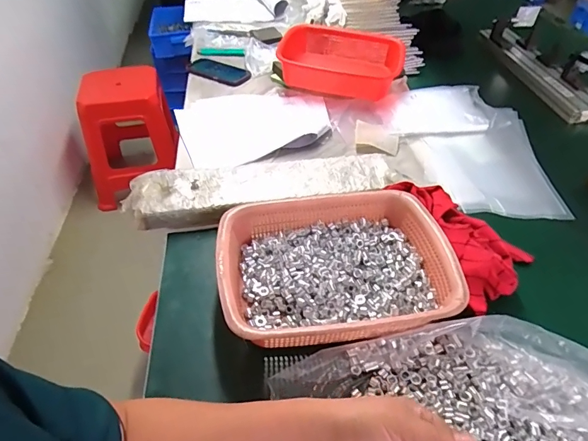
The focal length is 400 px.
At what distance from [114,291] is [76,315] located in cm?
17.1

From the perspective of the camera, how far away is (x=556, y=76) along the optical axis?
0.995m

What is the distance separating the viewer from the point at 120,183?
1.600 metres

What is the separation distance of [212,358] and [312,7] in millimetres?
942

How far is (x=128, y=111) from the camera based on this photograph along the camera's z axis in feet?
4.753

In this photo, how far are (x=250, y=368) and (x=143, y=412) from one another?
144mm

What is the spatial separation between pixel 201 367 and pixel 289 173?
0.350m

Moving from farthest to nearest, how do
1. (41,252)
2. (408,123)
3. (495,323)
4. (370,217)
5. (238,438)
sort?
1. (41,252)
2. (408,123)
3. (370,217)
4. (495,323)
5. (238,438)

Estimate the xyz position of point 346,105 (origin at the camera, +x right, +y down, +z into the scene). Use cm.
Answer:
(12.1, -26.5, 92.8)

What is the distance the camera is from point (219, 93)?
950mm

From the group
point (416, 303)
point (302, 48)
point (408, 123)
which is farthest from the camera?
point (302, 48)

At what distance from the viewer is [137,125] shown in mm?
1766

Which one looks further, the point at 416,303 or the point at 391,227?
the point at 391,227

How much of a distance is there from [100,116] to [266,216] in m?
1.109

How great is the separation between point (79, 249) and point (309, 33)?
1.287 meters

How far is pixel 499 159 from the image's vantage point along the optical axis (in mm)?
794

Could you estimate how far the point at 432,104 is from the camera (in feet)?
2.992

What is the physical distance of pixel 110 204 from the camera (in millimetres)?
1664

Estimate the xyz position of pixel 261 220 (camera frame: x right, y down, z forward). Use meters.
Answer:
(-0.048, 0.000, 0.584)

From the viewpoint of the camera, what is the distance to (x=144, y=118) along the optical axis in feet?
5.027

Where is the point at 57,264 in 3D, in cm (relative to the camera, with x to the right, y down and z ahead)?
(-96.7, 18.0, 159.3)

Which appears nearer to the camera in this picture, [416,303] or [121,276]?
[416,303]

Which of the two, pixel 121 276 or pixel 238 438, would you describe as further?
pixel 121 276
